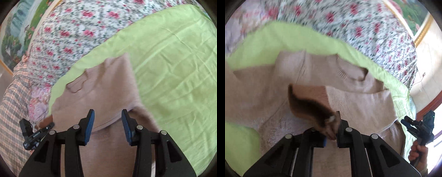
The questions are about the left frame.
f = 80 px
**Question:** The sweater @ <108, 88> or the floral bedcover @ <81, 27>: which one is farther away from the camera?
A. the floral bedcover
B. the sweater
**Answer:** A

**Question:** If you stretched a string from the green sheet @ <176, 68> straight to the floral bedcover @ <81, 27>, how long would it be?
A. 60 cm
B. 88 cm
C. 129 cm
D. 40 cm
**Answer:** D

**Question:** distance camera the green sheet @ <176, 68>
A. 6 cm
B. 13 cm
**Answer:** B

